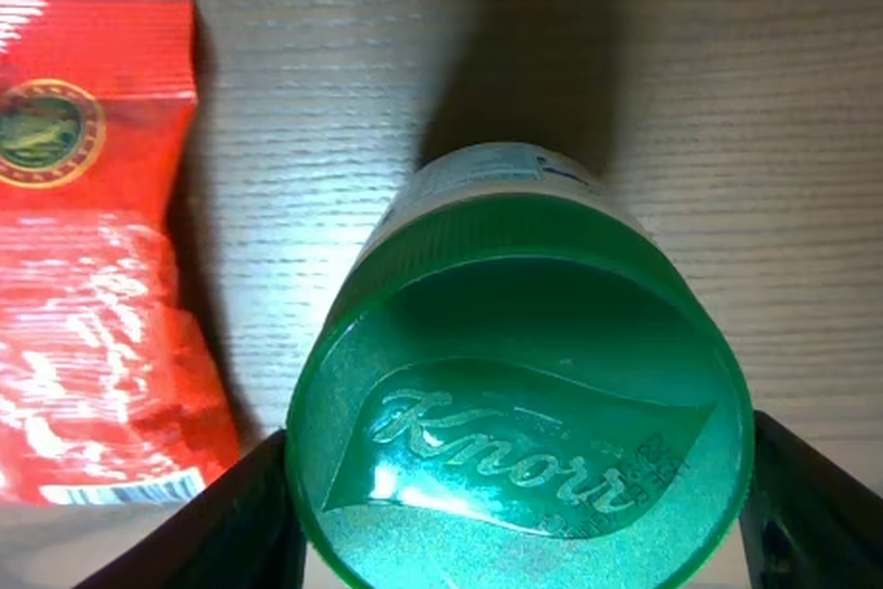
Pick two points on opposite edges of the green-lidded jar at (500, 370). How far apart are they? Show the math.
Physical size ≈ 5.8 cm
Endpoints: (304, 370), (737, 370)
Apparent size = 737 − 304 = 433 px
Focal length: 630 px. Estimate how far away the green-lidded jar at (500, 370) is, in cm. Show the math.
Distance from the camera = focal length × physical size ÷ apparent size = 630 × 5.8 ÷ 433 = 8.4 cm
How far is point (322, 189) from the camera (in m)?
0.182
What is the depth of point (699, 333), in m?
0.084
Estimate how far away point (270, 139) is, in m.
0.175
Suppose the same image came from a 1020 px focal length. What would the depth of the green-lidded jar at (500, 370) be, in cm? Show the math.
Distance from the camera = focal length × physical size ÷ apparent size = 1020 × 5.8 ÷ 433 = 13.7 cm
